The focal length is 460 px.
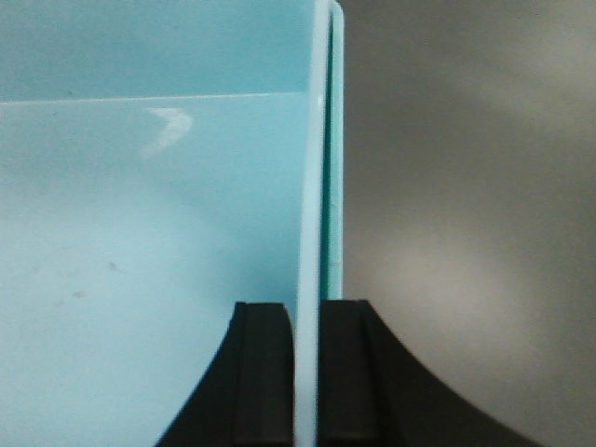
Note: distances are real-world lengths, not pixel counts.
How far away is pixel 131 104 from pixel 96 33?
1.46 inches

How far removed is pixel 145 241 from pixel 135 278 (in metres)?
0.018

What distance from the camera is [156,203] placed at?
8.75 inches

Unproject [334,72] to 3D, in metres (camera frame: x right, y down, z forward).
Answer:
(0.013, -0.048, 0.163)

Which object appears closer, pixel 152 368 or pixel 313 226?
pixel 313 226

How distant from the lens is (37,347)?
0.204 m

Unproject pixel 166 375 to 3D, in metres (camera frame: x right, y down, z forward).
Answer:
(-0.057, 0.072, 0.201)

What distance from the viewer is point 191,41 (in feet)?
0.697

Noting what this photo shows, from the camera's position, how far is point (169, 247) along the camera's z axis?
0.219 m

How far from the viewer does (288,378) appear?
87mm

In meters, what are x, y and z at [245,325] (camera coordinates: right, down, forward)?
(-0.011, 0.025, 0.099)

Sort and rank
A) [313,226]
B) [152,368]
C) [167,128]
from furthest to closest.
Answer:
[167,128] → [152,368] → [313,226]

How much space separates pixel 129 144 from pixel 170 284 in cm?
7.2

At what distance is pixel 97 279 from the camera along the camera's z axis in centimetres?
21.3

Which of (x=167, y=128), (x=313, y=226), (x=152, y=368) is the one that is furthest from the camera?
(x=167, y=128)

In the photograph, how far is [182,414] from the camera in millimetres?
75

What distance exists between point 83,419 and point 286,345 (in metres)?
0.143

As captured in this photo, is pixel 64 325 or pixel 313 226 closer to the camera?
pixel 313 226

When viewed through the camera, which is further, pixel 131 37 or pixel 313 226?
pixel 131 37

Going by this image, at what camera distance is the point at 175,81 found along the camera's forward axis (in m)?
0.226

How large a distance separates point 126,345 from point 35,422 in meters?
0.044

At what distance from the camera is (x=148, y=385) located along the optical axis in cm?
19.9

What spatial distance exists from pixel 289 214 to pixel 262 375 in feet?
0.467
